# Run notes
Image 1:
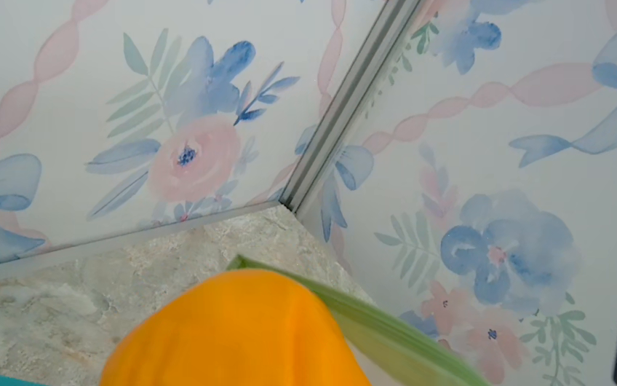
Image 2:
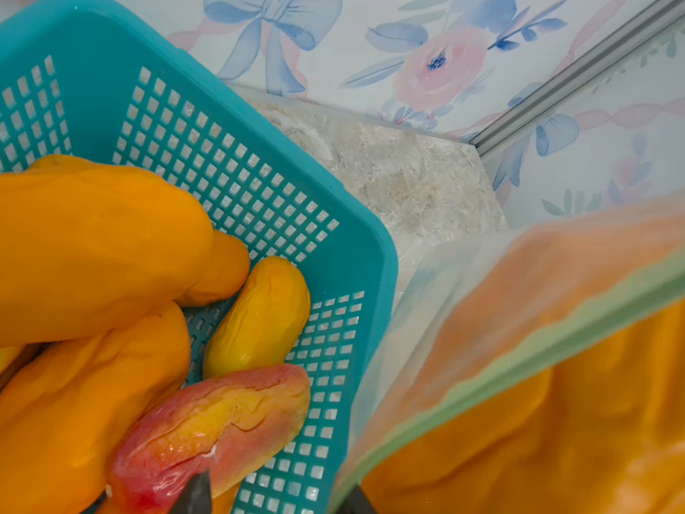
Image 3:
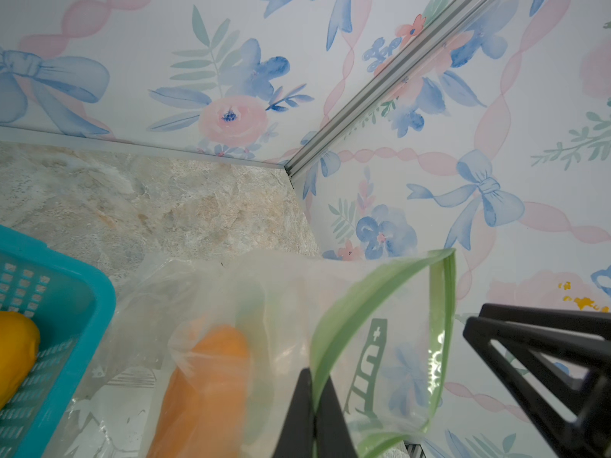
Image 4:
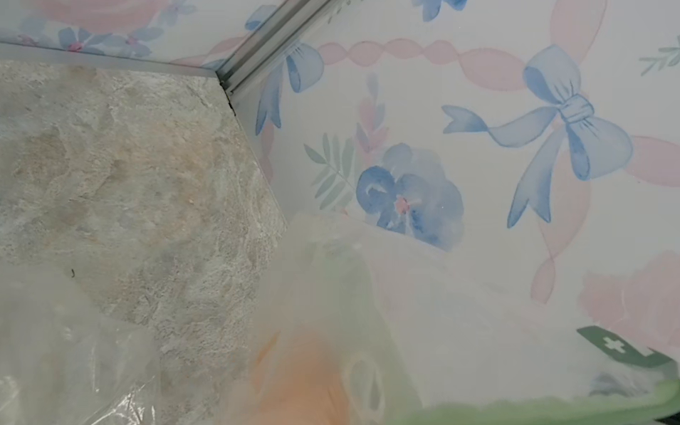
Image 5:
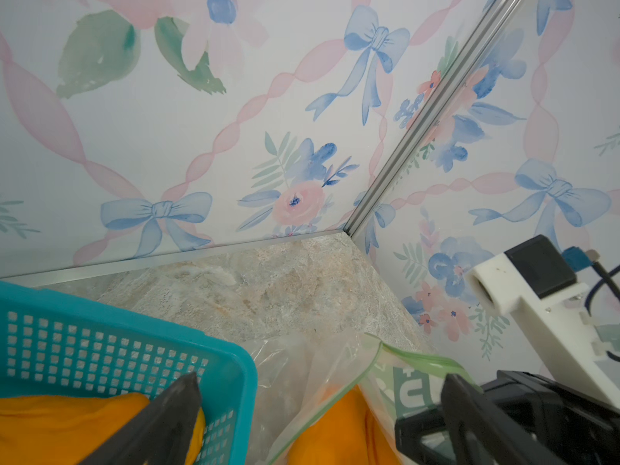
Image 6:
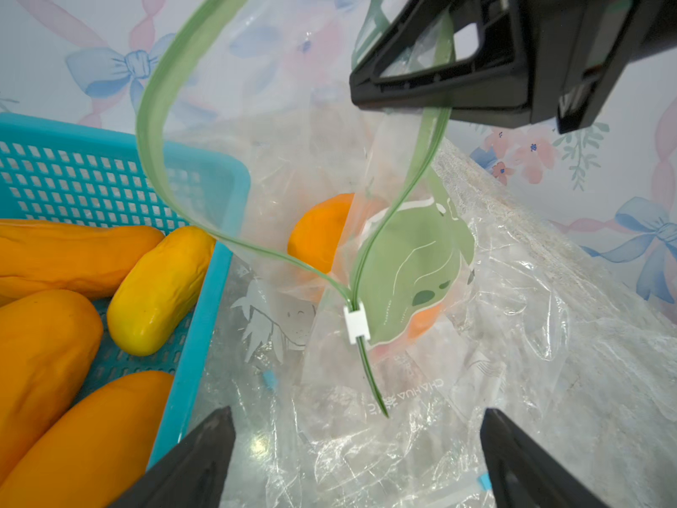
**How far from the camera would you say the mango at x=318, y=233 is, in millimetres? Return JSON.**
{"result_mm": 216}

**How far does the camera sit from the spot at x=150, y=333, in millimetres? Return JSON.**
{"result_mm": 240}

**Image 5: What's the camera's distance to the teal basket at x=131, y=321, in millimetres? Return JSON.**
{"result_mm": 246}

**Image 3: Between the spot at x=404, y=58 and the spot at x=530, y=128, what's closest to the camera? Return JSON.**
{"result": "spot at x=530, y=128"}

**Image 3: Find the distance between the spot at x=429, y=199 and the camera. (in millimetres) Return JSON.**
{"result_mm": 536}

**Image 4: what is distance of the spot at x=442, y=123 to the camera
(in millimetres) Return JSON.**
{"result_mm": 573}

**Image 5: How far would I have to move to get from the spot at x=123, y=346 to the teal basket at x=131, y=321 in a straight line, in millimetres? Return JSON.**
{"result_mm": 27}

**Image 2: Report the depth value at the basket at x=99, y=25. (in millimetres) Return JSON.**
{"result_mm": 194}

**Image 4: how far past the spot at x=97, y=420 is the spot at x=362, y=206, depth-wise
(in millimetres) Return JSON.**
{"result_mm": 263}

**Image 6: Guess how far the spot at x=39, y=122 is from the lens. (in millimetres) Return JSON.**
{"result_mm": 256}

